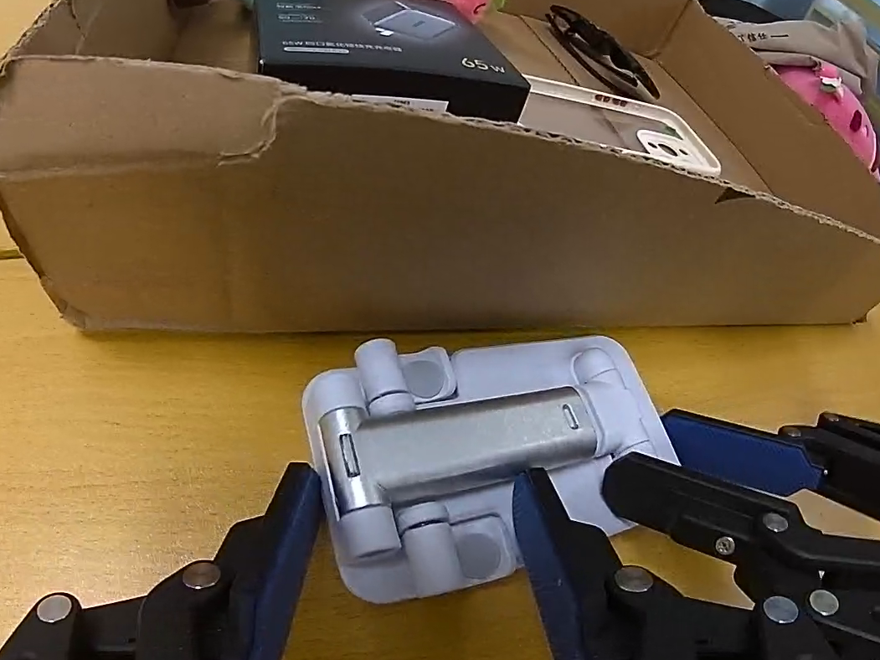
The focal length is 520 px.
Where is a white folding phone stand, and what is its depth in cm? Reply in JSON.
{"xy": [419, 440], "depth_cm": 11.9}
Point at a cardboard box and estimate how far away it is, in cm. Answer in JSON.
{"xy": [168, 188], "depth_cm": 8.6}
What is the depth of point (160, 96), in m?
0.07
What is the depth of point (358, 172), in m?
0.09
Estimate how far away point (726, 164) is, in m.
0.32
